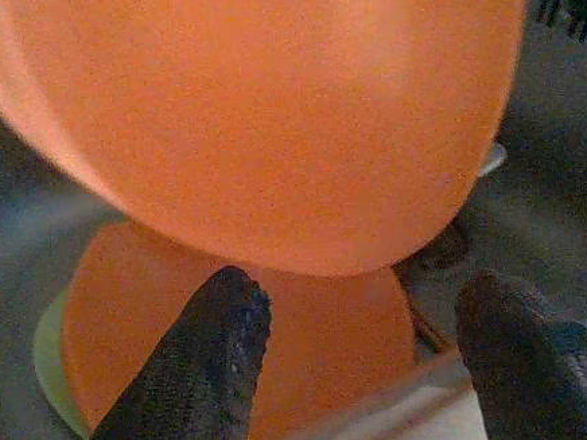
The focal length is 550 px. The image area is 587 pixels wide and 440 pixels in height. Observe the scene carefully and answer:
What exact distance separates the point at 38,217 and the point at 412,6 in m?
0.312

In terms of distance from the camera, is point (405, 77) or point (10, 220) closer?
point (405, 77)

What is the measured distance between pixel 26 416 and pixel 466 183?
0.267 metres

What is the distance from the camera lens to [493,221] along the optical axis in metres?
0.434

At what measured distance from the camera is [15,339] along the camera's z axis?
0.346 m

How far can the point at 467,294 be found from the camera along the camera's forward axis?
99mm

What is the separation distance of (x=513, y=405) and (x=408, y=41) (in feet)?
0.607

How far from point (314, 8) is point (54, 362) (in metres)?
0.252

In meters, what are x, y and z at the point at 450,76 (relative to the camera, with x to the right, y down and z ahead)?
(0.064, -0.059, 0.226)

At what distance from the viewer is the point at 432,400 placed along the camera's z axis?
128 mm

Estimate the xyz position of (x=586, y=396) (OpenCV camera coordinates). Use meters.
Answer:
(0.035, 0.021, 0.063)

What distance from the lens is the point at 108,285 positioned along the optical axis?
0.318 m

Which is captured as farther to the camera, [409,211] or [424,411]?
[409,211]

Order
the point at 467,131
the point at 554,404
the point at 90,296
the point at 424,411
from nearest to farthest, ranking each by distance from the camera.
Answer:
the point at 554,404 → the point at 424,411 → the point at 467,131 → the point at 90,296

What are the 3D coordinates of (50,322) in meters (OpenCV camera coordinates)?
(-0.156, 0.066, 0.351)

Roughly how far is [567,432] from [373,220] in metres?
0.172

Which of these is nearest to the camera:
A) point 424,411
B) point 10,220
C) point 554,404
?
point 554,404

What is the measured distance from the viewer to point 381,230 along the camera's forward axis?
23.2 centimetres

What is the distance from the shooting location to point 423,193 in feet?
0.749

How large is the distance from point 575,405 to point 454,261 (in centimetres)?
35.8

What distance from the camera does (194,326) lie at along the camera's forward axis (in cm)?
8.3

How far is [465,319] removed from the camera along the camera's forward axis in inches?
3.94

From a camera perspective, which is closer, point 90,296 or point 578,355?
point 578,355
